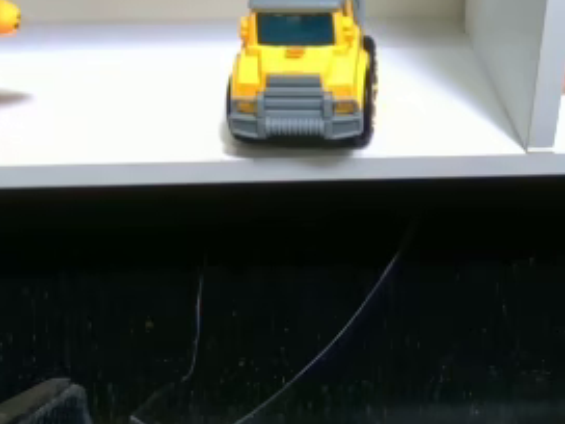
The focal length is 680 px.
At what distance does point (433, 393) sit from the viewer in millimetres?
302

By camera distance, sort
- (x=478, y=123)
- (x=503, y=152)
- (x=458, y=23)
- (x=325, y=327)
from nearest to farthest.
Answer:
1. (x=503, y=152)
2. (x=478, y=123)
3. (x=325, y=327)
4. (x=458, y=23)

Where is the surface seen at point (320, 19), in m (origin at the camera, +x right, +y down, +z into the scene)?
(0.017, -0.079, 0.278)

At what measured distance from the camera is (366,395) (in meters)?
0.304

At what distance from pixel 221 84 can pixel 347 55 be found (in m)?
0.110

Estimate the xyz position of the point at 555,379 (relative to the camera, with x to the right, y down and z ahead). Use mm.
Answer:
(129, 79, 302)

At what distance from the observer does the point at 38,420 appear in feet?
0.303

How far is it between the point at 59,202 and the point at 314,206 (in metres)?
0.167

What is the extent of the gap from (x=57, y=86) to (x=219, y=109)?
98 mm

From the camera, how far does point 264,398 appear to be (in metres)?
0.308

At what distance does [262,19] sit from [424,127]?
3.52 inches

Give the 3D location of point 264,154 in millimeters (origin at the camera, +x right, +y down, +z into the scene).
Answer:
(-7, -25, 302)

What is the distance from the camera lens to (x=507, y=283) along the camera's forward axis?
36.5 centimetres

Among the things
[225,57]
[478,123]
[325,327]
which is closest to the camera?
[478,123]

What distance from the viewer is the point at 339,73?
273 mm

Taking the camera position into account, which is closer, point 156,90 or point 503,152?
point 503,152

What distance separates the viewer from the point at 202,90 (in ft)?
1.197

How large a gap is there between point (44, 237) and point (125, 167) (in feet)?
0.503

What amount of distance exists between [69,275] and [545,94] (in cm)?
27.4

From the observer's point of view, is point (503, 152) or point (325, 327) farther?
point (325, 327)

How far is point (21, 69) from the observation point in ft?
1.332

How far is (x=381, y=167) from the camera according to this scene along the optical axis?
11.56 inches

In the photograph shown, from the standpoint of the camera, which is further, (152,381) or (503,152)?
(152,381)
